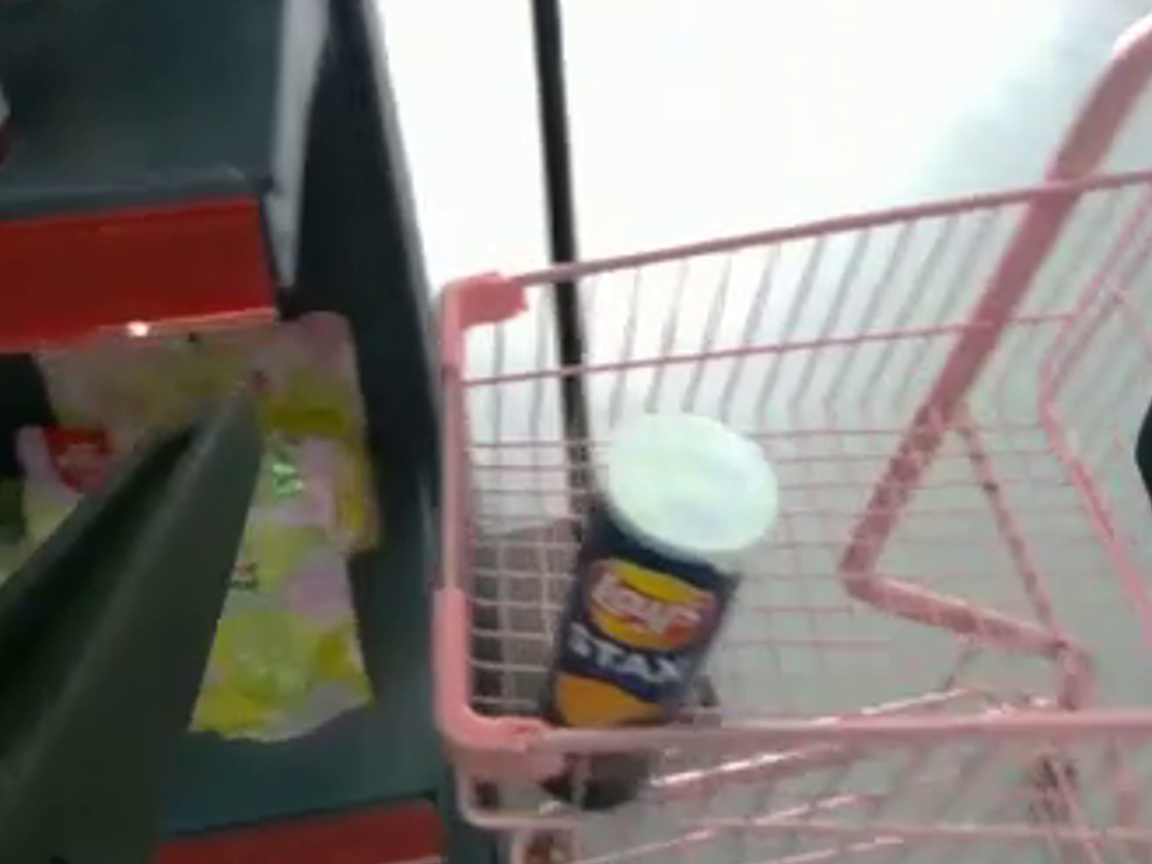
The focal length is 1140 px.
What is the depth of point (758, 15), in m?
2.406
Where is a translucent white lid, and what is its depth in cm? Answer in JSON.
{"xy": [691, 487], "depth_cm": 41.9}
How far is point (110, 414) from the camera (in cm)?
64.3
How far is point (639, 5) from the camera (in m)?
2.430
